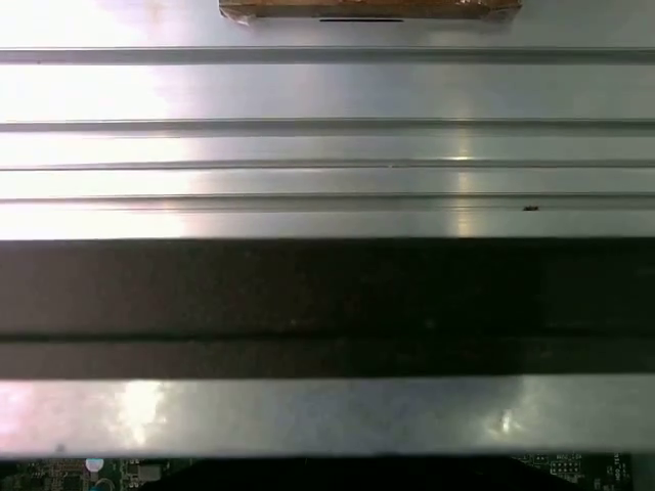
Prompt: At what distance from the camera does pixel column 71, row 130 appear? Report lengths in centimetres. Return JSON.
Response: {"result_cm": 21.4}

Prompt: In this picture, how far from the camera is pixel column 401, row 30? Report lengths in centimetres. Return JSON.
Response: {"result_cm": 21.6}

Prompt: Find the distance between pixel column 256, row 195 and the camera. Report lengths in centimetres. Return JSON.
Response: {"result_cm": 21.7}

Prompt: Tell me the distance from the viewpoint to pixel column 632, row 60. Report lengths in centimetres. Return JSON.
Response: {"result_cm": 21.7}

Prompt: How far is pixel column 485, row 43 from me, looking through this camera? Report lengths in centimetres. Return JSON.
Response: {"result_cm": 21.6}

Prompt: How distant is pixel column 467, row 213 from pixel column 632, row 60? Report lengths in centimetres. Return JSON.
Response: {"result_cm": 12.2}

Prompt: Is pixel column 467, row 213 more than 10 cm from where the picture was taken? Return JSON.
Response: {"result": true}

